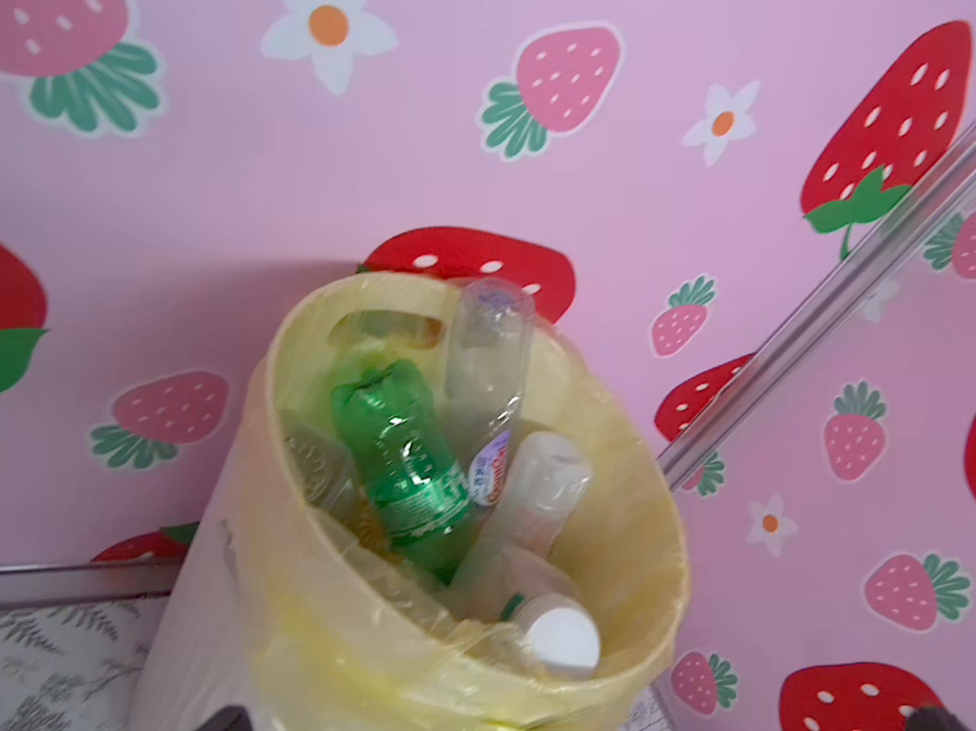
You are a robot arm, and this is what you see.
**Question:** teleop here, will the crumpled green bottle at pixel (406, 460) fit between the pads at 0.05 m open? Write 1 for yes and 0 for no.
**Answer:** 0

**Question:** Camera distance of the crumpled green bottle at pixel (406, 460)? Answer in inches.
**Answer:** I'd estimate 16.6 in.

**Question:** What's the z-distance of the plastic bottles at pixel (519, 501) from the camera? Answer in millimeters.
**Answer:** About 446 mm.

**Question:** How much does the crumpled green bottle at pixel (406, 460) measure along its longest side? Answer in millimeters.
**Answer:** It measures roughly 137 mm.

